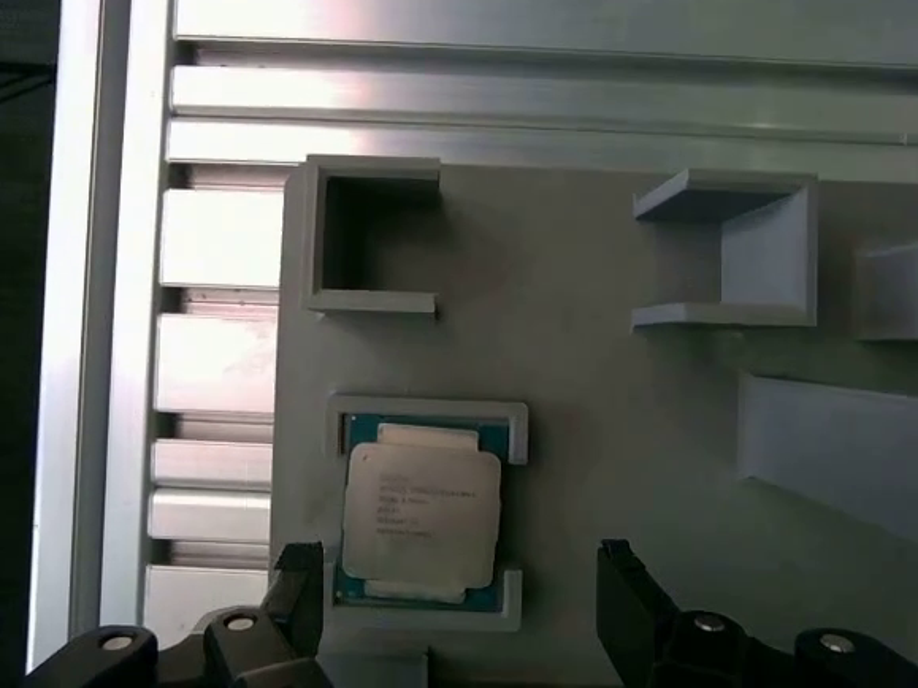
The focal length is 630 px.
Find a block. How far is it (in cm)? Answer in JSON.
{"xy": [750, 268], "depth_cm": 17.4}
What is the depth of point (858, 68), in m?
0.200
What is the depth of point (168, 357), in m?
0.199
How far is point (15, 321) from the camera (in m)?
1.047
